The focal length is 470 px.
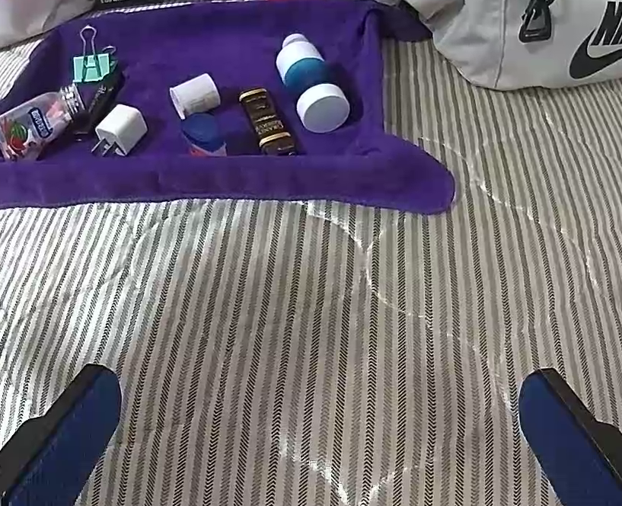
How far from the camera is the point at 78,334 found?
0.873 feet

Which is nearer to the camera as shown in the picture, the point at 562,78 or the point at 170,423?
the point at 170,423

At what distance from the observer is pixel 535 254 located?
0.921ft

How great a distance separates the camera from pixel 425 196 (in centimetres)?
29.4

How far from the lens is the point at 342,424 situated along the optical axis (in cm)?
23.3

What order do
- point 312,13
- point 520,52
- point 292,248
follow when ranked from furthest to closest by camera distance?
point 312,13
point 520,52
point 292,248

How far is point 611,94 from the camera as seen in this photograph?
368 mm

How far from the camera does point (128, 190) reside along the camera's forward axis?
30.6 cm

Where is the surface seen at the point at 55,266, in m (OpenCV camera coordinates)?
(-0.179, 0.011, 0.294)

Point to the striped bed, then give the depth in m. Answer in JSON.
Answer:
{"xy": [387, 325], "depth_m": 0.263}

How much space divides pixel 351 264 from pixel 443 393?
0.096 metres

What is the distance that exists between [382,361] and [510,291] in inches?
3.62

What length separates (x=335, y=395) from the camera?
0.794 feet

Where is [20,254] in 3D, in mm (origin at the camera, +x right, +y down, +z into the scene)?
(-217, 3, 302)

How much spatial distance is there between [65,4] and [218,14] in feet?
0.745

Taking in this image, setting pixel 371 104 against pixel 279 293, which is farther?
pixel 371 104

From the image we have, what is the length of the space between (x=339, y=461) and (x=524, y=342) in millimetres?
126

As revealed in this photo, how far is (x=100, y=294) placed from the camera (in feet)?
0.925
